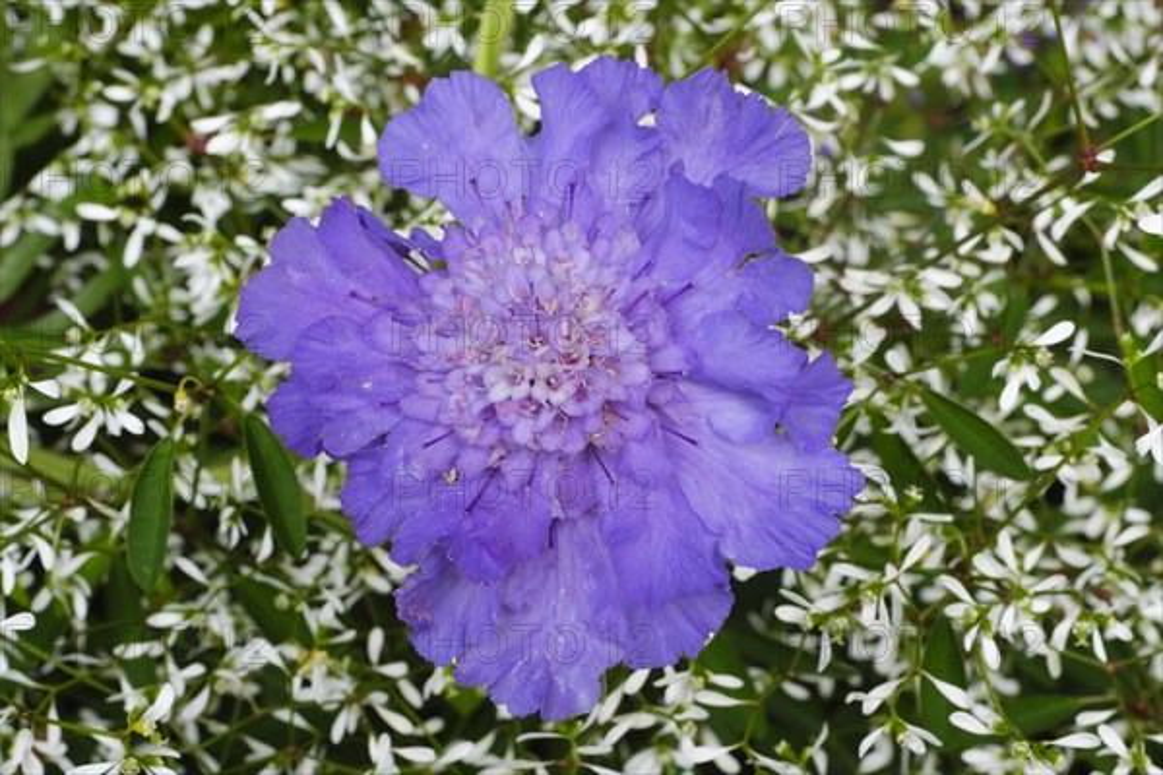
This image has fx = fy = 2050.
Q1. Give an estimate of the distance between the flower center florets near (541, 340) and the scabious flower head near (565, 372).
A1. 0.4 centimeters.

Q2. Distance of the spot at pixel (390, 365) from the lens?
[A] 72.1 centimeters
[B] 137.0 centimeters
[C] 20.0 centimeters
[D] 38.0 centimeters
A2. C

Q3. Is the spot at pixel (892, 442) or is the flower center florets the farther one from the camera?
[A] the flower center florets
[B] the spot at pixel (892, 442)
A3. B

